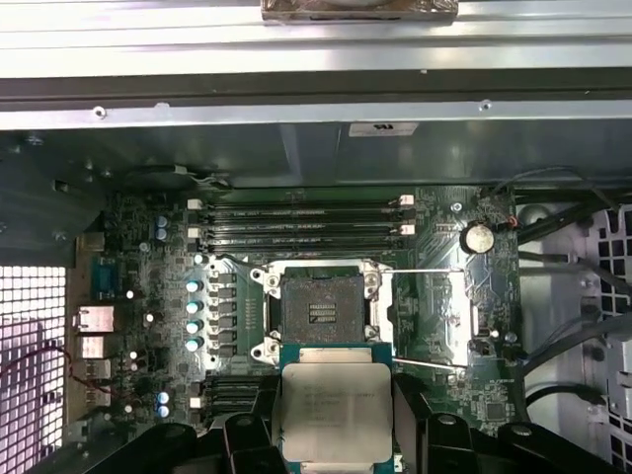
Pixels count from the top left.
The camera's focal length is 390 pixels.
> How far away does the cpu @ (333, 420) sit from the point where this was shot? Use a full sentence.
In camera coordinates, the cpu @ (333, 420) has a depth of 15.3 cm.
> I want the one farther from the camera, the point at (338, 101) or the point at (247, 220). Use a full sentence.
For the point at (338, 101) versus the point at (247, 220), the deeper object is the point at (247, 220).
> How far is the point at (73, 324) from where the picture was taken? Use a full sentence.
The point at (73, 324) appears at a camera distance of 25.1 cm.
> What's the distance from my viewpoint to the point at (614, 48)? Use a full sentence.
The distance from the camera to the point at (614, 48) is 31.2 cm.
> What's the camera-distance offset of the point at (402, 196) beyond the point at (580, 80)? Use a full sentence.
Compared with the point at (580, 80), the point at (402, 196) is farther from the lens by 13.1 cm.
